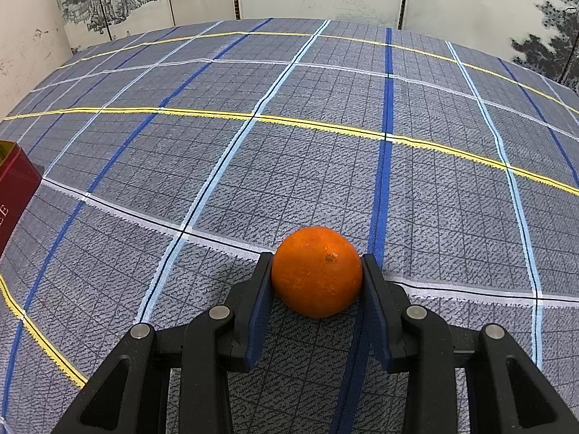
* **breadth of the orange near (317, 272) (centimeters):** 4
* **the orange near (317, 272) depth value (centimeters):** 10
